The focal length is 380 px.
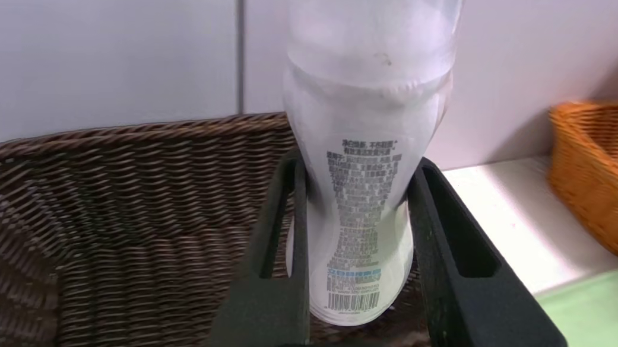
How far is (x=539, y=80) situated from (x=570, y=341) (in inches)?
10.10

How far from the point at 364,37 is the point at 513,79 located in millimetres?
343

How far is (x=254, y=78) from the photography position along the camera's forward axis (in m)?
0.28

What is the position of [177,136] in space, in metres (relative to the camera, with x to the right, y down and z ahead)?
(-0.094, -0.026, 0.278)

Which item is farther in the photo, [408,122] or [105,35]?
[105,35]

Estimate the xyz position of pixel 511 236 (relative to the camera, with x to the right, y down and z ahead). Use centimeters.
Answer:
(21.2, 6.6, 39.0)

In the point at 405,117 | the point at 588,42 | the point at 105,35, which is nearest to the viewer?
the point at 405,117

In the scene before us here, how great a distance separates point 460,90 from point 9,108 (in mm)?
356

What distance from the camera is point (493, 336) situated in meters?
0.09

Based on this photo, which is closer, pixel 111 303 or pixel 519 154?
pixel 111 303

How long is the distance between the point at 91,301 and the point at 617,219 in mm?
471

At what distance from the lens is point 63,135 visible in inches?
10.25

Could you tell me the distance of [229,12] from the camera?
0.24m

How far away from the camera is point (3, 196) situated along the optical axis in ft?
0.82

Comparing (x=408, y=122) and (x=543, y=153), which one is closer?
(x=408, y=122)

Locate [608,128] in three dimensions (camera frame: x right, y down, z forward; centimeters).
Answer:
(36.3, -5.5, 44.5)

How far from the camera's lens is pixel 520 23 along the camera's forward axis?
1.085 ft

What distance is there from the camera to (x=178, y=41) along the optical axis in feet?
0.80

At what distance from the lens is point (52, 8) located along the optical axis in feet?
0.69

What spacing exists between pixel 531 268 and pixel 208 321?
0.995 feet

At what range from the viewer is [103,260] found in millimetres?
308

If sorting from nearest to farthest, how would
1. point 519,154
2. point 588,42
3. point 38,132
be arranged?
point 38,132, point 588,42, point 519,154
